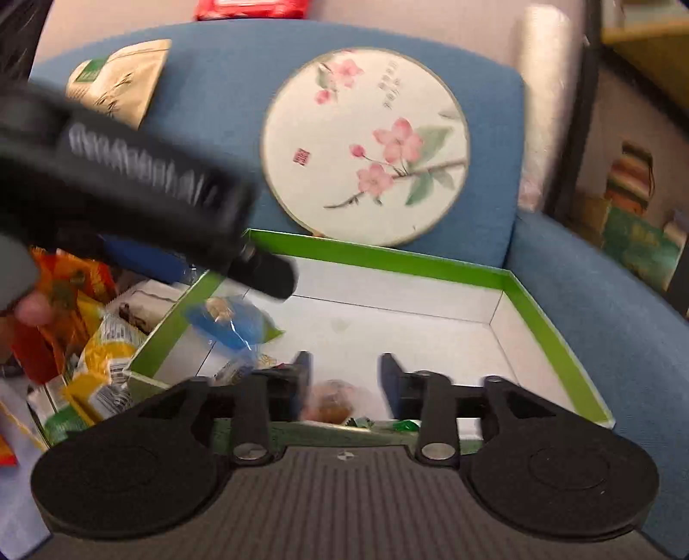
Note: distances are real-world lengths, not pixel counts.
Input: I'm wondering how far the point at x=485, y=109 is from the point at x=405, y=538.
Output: around 37.4cm
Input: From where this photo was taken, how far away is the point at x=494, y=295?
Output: around 31.5cm
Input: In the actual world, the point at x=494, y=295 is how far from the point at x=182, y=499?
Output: around 33.2cm
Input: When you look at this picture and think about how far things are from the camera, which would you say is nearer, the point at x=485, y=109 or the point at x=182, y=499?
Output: the point at x=182, y=499
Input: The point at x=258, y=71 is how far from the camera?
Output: around 29.3cm
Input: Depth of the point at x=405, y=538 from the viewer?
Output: around 3.6cm
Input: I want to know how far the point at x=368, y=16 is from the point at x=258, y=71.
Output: around 18.5cm
